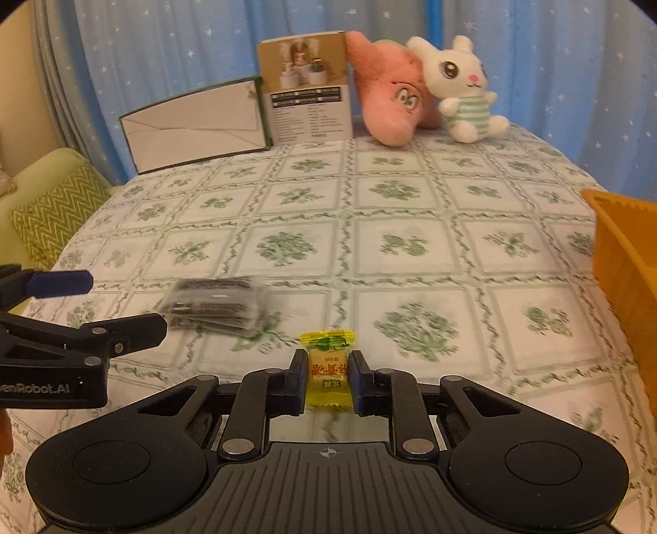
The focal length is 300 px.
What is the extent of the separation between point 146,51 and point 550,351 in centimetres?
118.7

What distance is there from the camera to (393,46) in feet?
1.248

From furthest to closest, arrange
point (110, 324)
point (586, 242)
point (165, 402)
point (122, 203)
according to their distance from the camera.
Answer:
point (122, 203), point (586, 242), point (110, 324), point (165, 402)

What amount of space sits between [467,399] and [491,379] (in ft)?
0.342

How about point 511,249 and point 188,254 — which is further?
point 188,254

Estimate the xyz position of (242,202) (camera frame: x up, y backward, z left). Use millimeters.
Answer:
(91, -328, 95)

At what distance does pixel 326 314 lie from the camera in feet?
0.676

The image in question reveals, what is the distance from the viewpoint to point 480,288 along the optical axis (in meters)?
0.206

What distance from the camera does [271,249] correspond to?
26.5 cm

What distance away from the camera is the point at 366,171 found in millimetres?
351

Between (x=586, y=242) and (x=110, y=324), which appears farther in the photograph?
(x=586, y=242)

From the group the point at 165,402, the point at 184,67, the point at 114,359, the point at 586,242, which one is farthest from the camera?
the point at 184,67

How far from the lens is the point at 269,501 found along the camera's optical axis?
0.042 m

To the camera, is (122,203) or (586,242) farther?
(122,203)

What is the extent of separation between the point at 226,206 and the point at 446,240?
234 mm

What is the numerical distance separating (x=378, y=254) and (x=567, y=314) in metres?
0.160

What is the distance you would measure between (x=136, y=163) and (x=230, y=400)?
1.856 feet

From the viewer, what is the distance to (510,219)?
0.261 meters

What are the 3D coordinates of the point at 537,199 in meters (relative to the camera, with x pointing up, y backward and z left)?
(0.097, -0.283, -0.241)

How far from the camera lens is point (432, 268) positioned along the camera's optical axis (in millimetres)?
226

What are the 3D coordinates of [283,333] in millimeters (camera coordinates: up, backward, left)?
(-32, -199, 29)

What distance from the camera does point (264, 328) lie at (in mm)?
204

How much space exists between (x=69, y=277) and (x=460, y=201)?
0.352m
